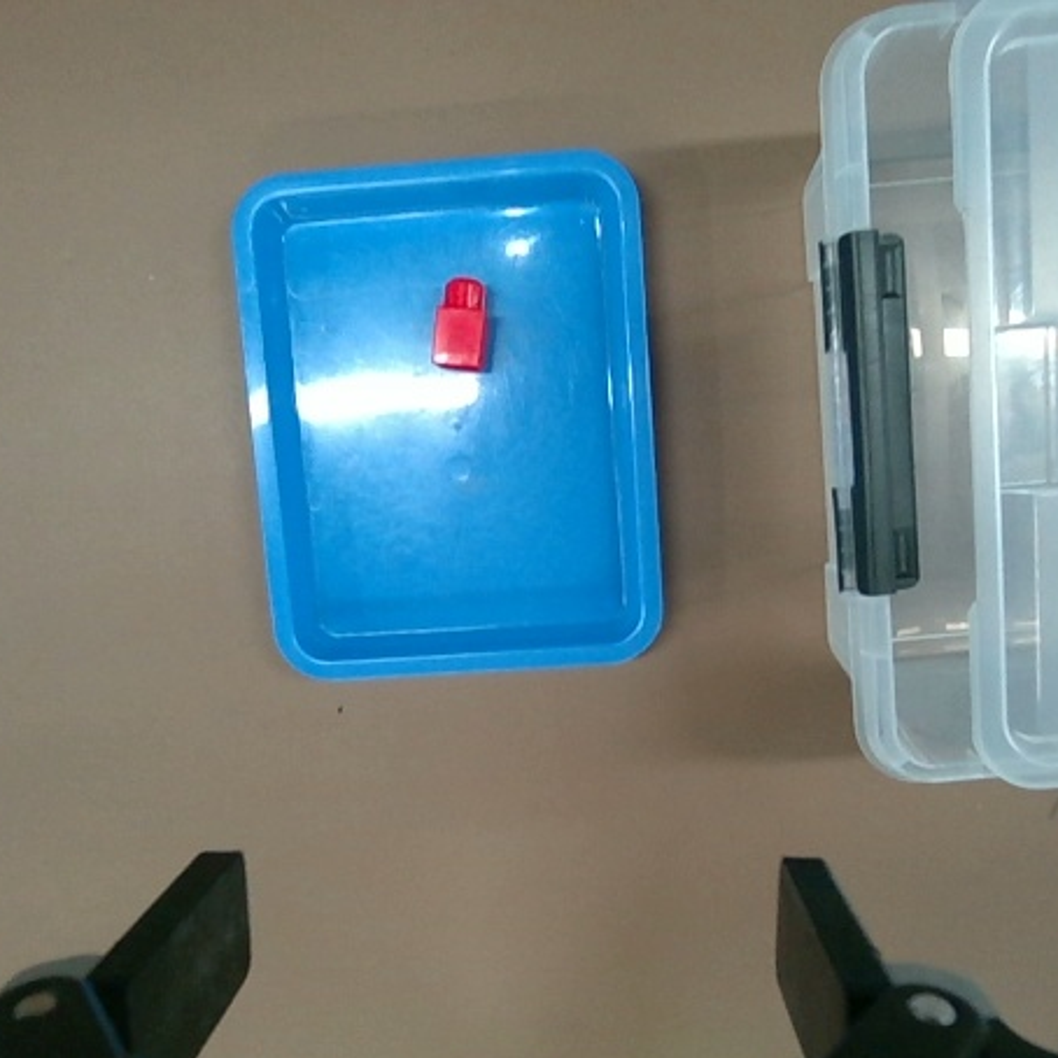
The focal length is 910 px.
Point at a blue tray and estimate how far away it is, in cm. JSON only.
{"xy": [460, 523], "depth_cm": 62.9}
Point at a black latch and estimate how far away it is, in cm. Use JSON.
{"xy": [865, 292], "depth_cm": 43.3}
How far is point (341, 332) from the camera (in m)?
0.614
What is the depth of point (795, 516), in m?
0.624
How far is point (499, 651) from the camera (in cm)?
61.9
